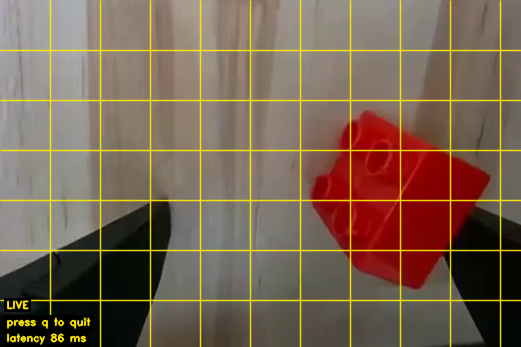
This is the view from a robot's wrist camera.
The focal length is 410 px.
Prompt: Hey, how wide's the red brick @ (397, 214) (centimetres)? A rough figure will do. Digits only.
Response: 3

